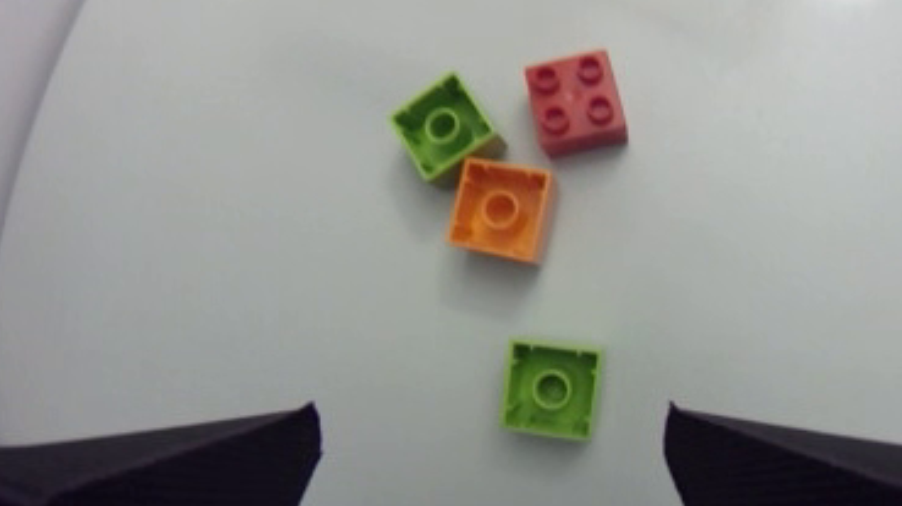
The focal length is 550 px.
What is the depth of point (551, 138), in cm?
19.0
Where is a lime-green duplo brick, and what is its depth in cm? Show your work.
Position in the image: (553, 370)
Endpoints: (544, 433), (556, 343)
Size in pixels = √((556 − 544)² + (433 − 343)²) = 91 px
True size ≈ 3.2 cm
Distance from the camera = focal length × true size ÷ size in pixels = 550 × 3.2 ÷ 91 = 19.3 cm
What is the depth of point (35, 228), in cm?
31.4
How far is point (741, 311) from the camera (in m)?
0.188
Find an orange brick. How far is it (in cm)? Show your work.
Position in the image: (504, 189)
Endpoints: (455, 199), (546, 218)
Size in pixels = √((546 − 455)² + (218 − 199)²) = 93 px
True size ≈ 3.3 cm
Distance from the camera = focal length × true size ÷ size in pixels = 550 × 3.3 ÷ 93 = 19.5 cm
